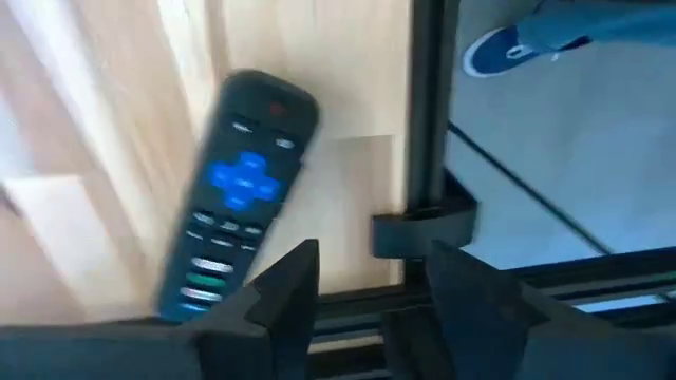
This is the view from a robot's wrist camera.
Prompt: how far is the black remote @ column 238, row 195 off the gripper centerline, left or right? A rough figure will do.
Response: left by 5cm

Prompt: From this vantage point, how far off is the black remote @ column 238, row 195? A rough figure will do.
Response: 14cm

